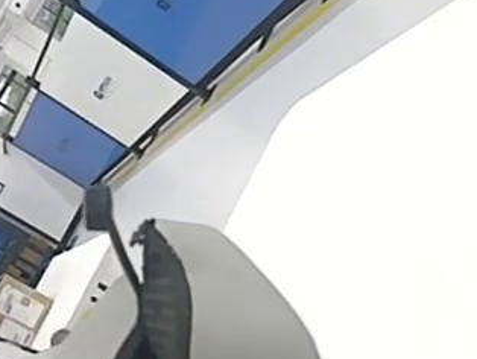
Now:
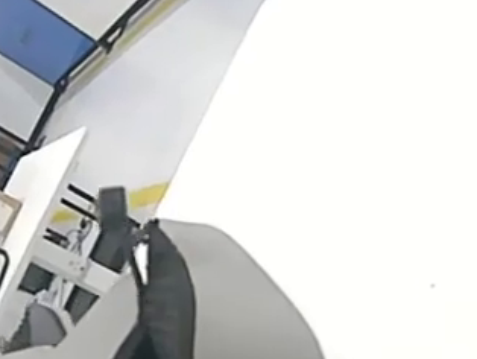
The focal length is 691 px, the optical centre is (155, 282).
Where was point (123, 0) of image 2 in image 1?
[155, 111]
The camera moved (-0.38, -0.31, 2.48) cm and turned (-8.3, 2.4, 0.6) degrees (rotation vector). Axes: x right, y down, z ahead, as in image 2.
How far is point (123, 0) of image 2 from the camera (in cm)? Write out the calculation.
In image 1: (155, 111)
Lens distortion: small
With the camera's turn undone = (155, 111) rotated by (8.3, -2.4, -0.6) degrees = (123, 0)
Shift in x = 123 - 123 = 0 px, too small to triangulate
Estimated depth ≈ 425.3 cm
